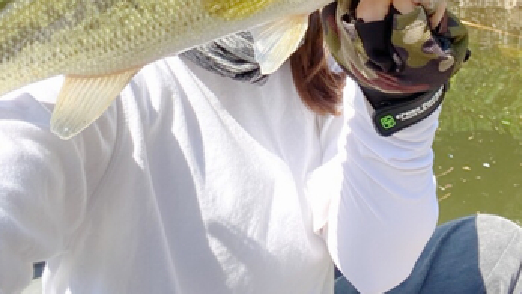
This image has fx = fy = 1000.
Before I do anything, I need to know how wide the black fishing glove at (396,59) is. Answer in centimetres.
8.8 cm

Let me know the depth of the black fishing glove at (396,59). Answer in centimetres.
60.6 cm

